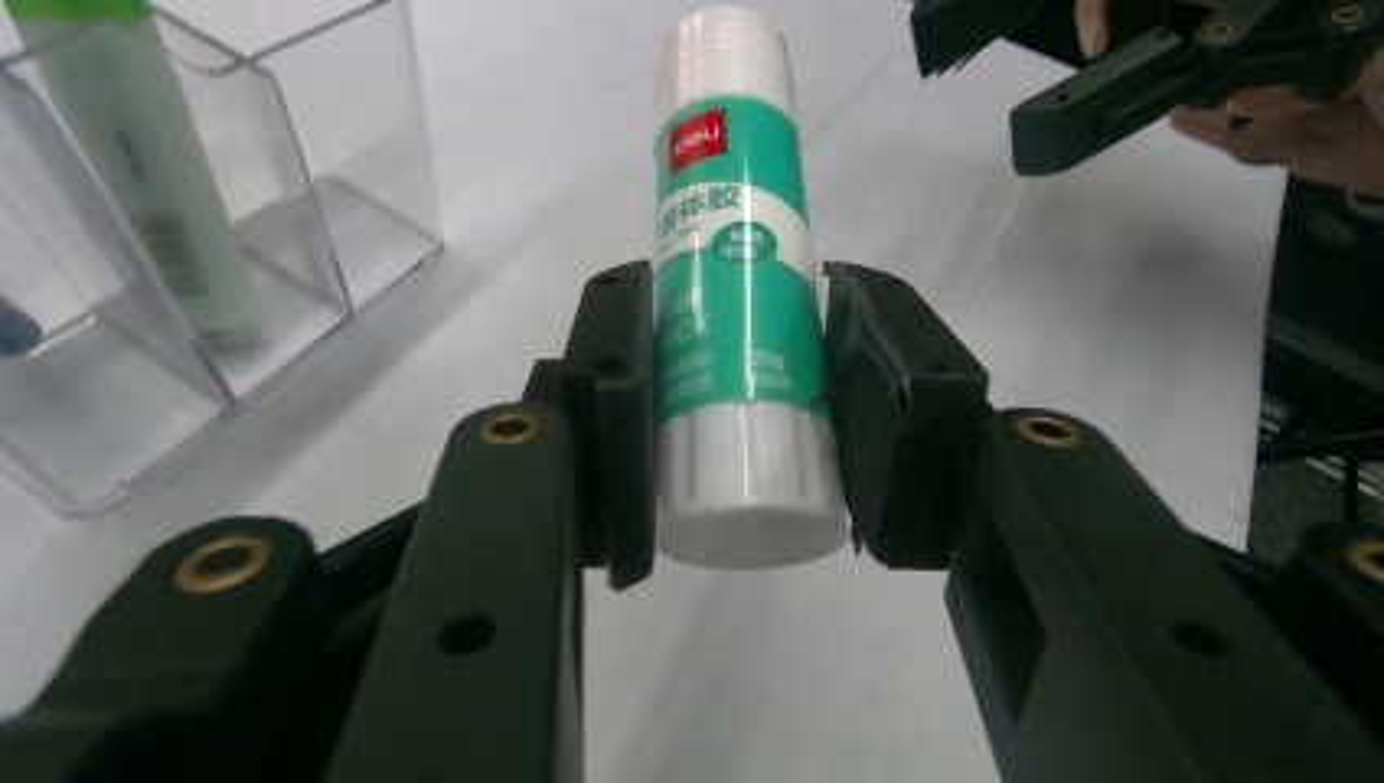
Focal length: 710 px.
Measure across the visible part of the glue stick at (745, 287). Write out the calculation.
Actual span ≈ 2.2 cm
Endpoints: (657, 287), (814, 287)
Apparent span = 814 − 657 = 157 px
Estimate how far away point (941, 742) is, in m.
0.170
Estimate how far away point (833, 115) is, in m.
0.325
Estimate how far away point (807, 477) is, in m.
0.083
